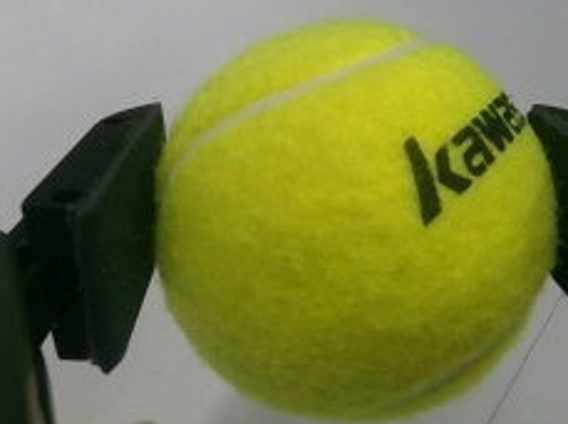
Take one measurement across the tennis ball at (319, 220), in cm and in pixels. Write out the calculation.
True size: about 6.7 cm
Endpoints: (159, 220), (554, 220)
Apparent size = 554 - 159 = 395 px
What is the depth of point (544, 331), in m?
0.216
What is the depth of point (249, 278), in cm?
8.0
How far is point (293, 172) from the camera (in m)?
0.078
